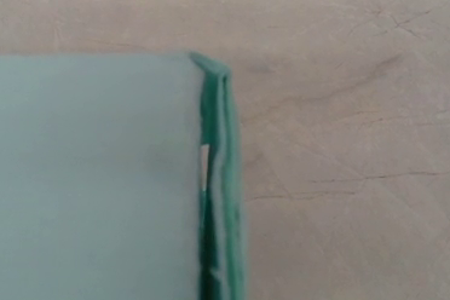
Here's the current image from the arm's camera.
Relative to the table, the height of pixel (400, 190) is 0.00 m.
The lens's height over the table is 0.21 m.
